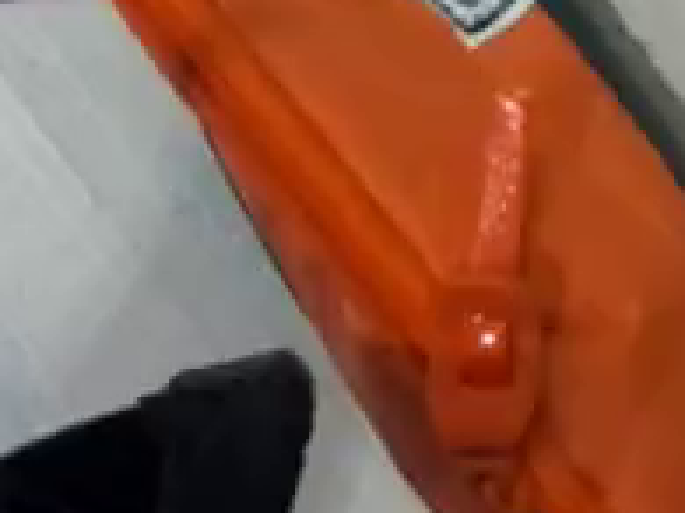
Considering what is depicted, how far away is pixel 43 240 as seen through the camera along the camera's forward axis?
0.345 m

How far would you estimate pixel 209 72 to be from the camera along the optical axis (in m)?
0.203

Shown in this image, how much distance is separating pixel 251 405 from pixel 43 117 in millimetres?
175

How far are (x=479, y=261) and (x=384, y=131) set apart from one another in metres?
0.026

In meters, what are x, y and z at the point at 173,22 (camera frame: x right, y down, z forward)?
(-0.024, -0.035, 0.203)

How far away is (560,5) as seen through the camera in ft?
0.866

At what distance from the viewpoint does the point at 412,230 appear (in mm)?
202

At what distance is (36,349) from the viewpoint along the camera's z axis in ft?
1.164

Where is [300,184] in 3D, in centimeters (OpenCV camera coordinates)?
(-0.6, -1.1, 20.3)

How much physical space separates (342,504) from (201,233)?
7.8 centimetres

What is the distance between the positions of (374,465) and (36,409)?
0.305 feet

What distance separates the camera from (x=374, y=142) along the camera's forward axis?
20.4 cm

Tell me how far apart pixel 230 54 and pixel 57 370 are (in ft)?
0.570

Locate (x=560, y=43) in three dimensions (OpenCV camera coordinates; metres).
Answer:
(0.040, -0.039, 0.236)

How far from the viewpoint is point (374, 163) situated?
20.2cm

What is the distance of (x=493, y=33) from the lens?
0.233 m

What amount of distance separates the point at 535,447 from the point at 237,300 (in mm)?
139

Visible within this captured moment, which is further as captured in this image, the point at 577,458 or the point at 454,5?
the point at 454,5

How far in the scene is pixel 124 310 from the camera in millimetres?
343
